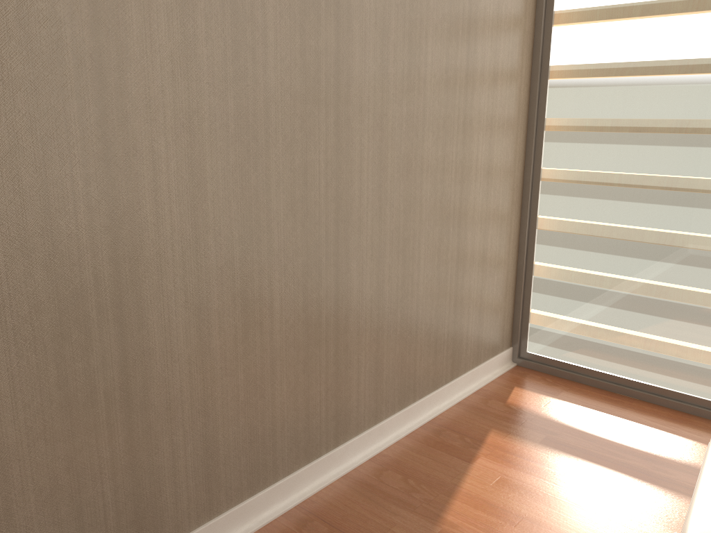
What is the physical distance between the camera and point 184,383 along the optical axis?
2.14 m

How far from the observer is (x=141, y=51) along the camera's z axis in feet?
5.99

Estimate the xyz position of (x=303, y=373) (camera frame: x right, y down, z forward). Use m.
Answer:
(-0.22, 0.45, 2.60)

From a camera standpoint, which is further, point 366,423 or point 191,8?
point 366,423

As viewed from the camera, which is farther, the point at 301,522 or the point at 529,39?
the point at 529,39

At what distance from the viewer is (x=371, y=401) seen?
9.88 feet

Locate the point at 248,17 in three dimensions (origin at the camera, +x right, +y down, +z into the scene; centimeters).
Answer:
(-36, -85, 210)

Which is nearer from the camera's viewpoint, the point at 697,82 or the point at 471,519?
the point at 471,519

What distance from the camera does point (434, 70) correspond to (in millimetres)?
2969

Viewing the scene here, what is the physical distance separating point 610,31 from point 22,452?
3436 mm

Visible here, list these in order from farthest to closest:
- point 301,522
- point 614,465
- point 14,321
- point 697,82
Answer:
point 697,82, point 614,465, point 301,522, point 14,321

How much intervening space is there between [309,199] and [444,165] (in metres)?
0.99

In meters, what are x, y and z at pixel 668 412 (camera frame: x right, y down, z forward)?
(1.77, 0.83, 3.49)

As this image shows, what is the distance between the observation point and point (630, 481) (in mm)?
2823

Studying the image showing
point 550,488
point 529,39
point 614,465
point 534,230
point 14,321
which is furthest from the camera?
point 534,230

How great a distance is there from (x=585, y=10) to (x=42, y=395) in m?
3.34

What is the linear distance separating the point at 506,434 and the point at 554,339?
0.97 meters

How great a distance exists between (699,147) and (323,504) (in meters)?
2.62

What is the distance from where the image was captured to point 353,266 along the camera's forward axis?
2.74m

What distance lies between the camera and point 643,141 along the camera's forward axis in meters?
3.41

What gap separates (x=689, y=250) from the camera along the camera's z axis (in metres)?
3.36

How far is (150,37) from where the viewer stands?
1.84 metres

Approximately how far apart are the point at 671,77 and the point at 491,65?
940 mm
